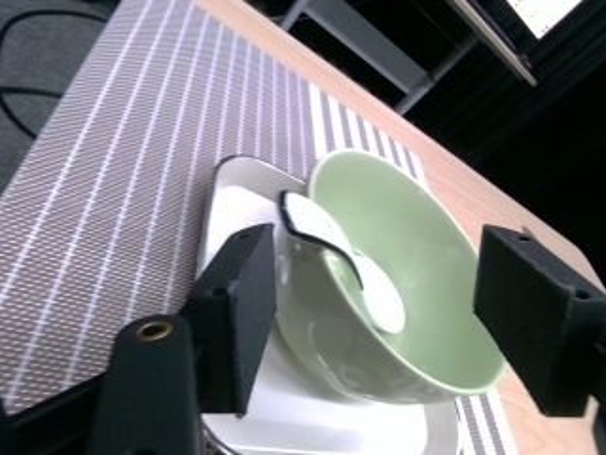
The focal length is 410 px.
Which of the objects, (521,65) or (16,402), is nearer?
(16,402)

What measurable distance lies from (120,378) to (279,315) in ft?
0.39

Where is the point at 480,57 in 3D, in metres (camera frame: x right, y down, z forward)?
(1.010, -0.968, 2.253)

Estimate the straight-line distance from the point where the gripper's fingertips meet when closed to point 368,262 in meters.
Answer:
0.12

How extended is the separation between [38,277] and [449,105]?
265.2 centimetres

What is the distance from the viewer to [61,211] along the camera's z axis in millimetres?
170

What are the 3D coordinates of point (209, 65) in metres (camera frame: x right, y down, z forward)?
(-0.065, -0.114, 0.296)

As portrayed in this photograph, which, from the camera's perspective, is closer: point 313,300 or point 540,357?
point 540,357

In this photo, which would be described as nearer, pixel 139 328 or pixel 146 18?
pixel 139 328

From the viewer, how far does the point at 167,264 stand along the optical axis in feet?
0.60

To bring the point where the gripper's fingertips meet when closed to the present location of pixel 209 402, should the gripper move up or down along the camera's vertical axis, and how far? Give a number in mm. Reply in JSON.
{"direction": "down", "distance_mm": 23}

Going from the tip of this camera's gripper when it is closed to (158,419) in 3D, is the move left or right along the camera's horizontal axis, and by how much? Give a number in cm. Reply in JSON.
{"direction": "left", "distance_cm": 3.7}

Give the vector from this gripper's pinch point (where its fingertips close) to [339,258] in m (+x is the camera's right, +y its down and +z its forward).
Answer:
(-0.006, 0.004, 0.038)

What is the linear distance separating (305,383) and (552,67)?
8.565ft

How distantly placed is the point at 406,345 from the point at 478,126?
8.766ft

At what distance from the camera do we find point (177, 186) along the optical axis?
0.21m

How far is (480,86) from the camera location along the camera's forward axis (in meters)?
2.37

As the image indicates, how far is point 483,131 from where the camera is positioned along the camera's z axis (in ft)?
8.46

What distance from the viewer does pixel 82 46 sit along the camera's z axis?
1.27 meters

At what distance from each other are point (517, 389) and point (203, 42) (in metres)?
0.35

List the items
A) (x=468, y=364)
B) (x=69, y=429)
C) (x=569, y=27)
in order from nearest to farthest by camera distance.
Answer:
(x=69, y=429)
(x=468, y=364)
(x=569, y=27)

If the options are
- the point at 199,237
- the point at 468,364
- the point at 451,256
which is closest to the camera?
the point at 468,364

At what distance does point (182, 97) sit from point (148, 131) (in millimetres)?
44

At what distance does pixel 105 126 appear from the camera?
8.20 inches

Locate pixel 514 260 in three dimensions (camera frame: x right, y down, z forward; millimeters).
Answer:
(44, 7, 83)

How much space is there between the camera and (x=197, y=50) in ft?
0.98

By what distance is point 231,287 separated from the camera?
71 mm
